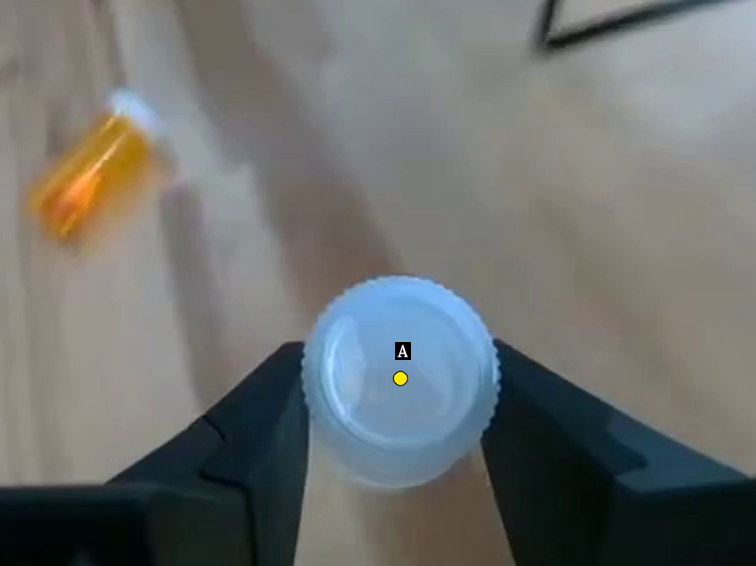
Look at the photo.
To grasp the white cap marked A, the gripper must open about 31 millimetres.
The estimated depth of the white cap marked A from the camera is 91 millimetres.
